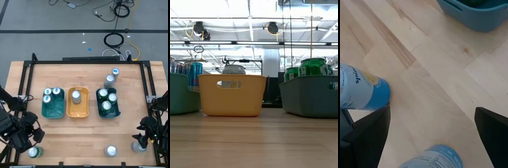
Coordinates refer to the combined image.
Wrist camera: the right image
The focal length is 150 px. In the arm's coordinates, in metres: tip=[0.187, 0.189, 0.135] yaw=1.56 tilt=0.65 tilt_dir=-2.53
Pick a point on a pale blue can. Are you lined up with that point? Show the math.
Pale blue can: at (432, 160)
Going straight down, the gripper lands at: (463, 109)
Error right in the picture ≈ -0.018 m
Error up in the picture ≈ -0.051 m
Picture right, in the arm's axes = (cos(yaw), sin(yaw)) = (cos(1.56), sin(1.56)) = (0.011, 1.000)
Picture up, in the arm's axes = (-sin(yaw), cos(yaw)) = (-1.000, 0.011)
Move = error right · picture right + error up · picture up = -0.018 · (0.011, 1.000) + (-0.051) · (-1.000, 0.011) = (0.051, -0.019) m
Target = tip + move = (0.187, 0.189) + (0.051, -0.019) = (0.238, 0.170) m
Distance to move = √(0.051² + (-0.019)²) = 0.054 m
Lined up (within 0.02 m)? 0.054 ≥ 0.02, so no
